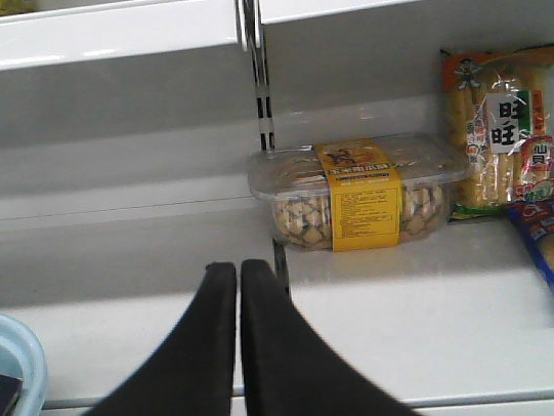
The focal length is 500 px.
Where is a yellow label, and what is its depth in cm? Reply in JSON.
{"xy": [364, 180], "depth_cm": 52.5}
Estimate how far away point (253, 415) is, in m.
0.091
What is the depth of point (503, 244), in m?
0.544
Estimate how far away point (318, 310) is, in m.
0.477
